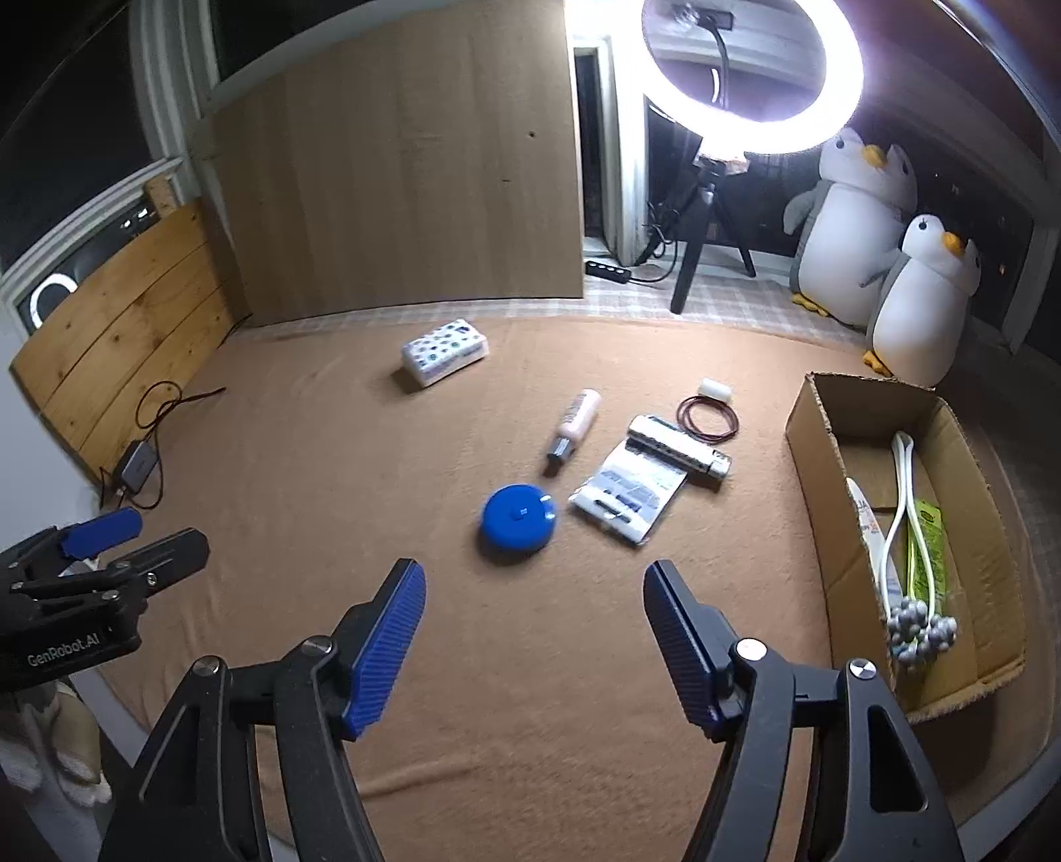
- If you swept your eyes down from the top edge of the picture, which of the spotted tissue pack or the blue round disc would you come to first?
= the spotted tissue pack
- A vertical partition drawn in the image halfway between the flat printed packet at (628, 496) and the spotted tissue pack splits the picture in two. Which part holds the spotted tissue pack: right or left?
= left
- If the spotted tissue pack tows the flat printed packet at (628, 496) behind it, which way is the pair heading in the image, right or left?
= left
